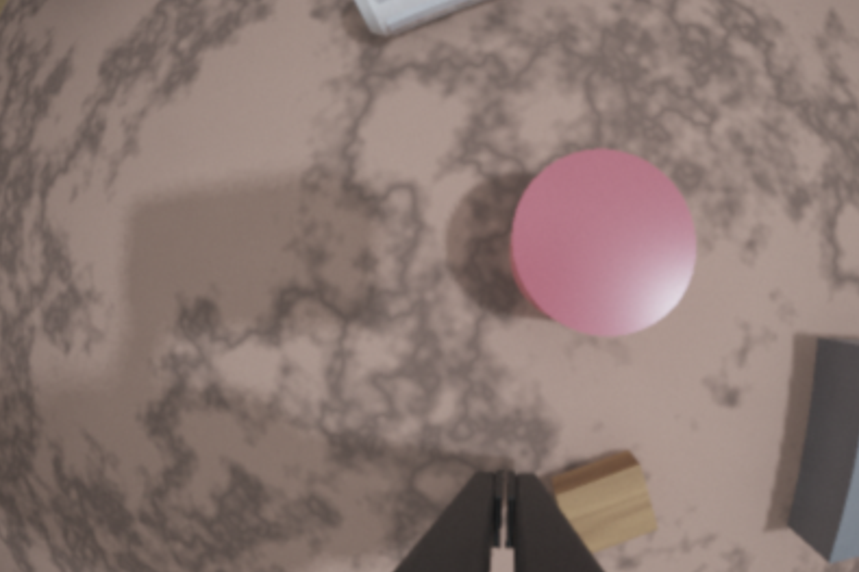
What is the depth gap between the gripper fingertips and the spot at (188, 44), along the approach direction only? Reply in plain English.
=> About 1.4 centimetres along the axis.
Give the fingertip-relative position of the block near (607, 501), gripper frame. Reply in plain English.
=> Go 2.7 centimetres to the right, 0.1 centimetres down and 0.2 centimetres back.
For alignment with the spot at (85, 375), would you move the gripper left or right? Reply in plain English.
=> My answer: left.
